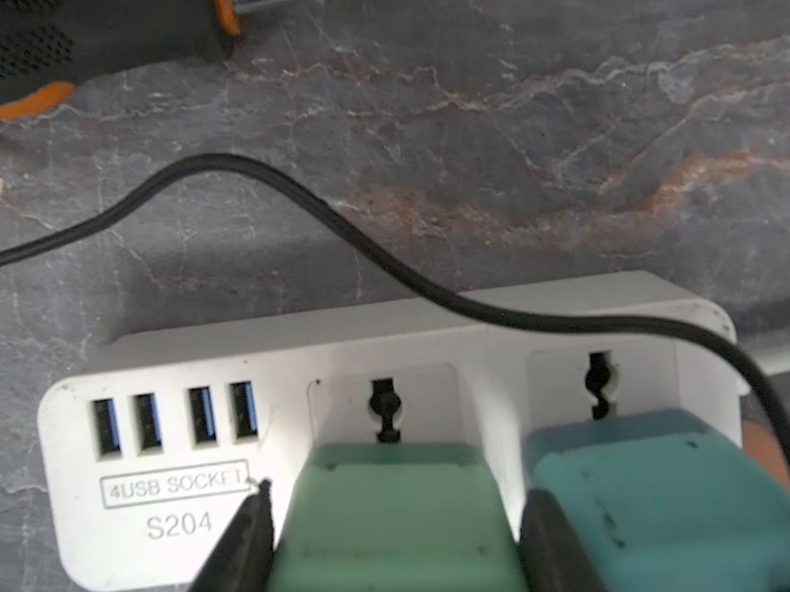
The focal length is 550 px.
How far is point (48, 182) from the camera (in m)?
0.15
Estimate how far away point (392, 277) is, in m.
0.15
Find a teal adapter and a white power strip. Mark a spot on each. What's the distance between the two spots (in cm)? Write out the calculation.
Teal adapter: at (396, 562), depth ≈ 7.9 cm
White power strip: at (198, 412), depth ≈ 12.6 cm
Difference across the image ≈ 4.5 cm
Depth difference = 12.6 − 7.9 = 4.7 cm
Distance = √(difference across the image² + depth difference²) = √(4.5² + 4.7²) = 6.5 cm
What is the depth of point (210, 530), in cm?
12.6
